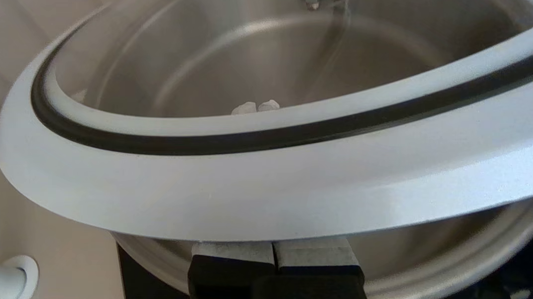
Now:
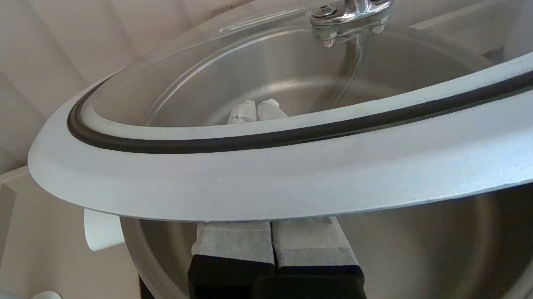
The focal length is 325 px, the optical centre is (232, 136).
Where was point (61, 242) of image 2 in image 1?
[32, 205]
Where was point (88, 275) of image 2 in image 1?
[62, 236]
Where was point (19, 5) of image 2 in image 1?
out of view
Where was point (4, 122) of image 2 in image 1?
out of view
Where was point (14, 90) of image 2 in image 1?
out of view
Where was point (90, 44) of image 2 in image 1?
out of view
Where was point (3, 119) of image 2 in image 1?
out of view
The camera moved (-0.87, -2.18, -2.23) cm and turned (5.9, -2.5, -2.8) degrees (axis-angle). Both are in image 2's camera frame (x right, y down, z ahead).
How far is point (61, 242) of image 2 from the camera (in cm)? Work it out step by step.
Match in image 1: (32, 205)
Lens distortion: small
Without the rotation = (32, 205) rotated by (-5.9, 2.5, 2.8) degrees = (42, 229)
Parallax in x = 42 − 61 = -19 px
Pixels from centre = 42 − 232 = -190 px
Depth = (focal length × move right − pixels from centre × move ahead) ÷ parallax = (325 × (-0.87) − (-190) × (-2.23)) ÷ (-19) = (-282.75 − 423.7) ÷ (-19) = -706.45 ÷ (-19) = 37.2 cm
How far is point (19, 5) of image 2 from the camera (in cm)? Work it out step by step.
Match in image 1: out of view, so can't triangulate
Depth ≈ 34.3 cm
